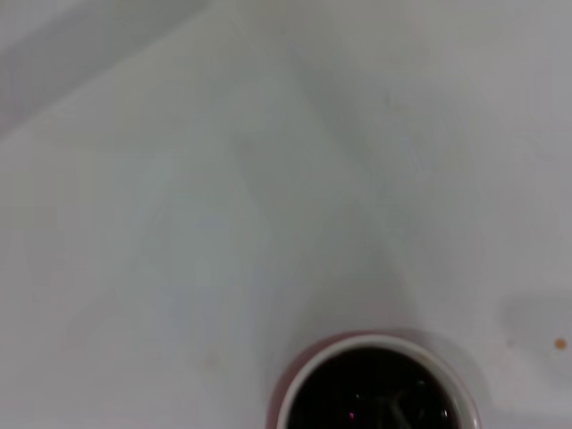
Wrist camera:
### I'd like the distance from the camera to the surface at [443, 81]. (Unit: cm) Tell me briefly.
The surface at [443, 81] sits about 35.1cm away.

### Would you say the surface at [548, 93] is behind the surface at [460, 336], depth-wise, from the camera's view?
Yes.

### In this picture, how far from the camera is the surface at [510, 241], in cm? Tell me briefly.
About 31.9cm.

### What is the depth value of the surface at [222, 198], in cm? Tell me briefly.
It's roughly 32.7cm from the lens.

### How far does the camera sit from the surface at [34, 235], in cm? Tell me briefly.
I'd estimate 32.0cm.

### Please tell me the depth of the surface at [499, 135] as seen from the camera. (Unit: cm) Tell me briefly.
About 33.9cm.

